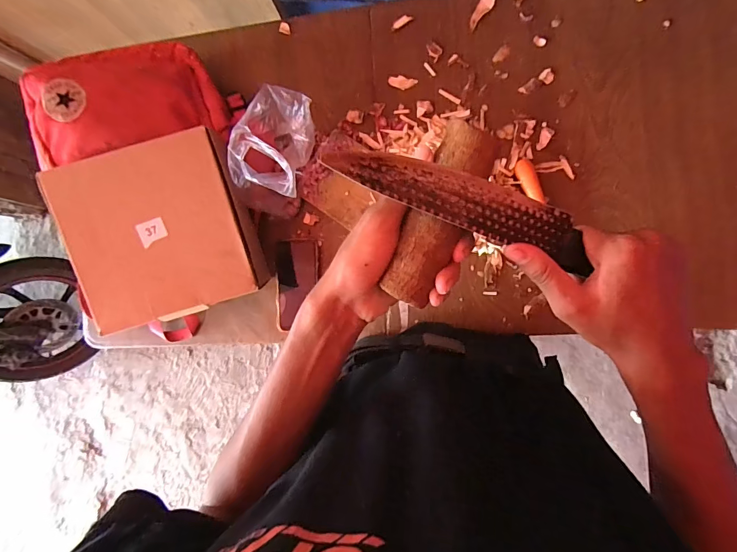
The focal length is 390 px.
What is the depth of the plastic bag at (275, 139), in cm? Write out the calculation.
Edge pixels: (278, 86), (278, 193)
Actual size ≈ 16.4 cm
Apparent size = 193 - 86 = 107 px
Depth = focal length * actual size / apparent size = 390 * 16.4 / 107 = 59.8 cm
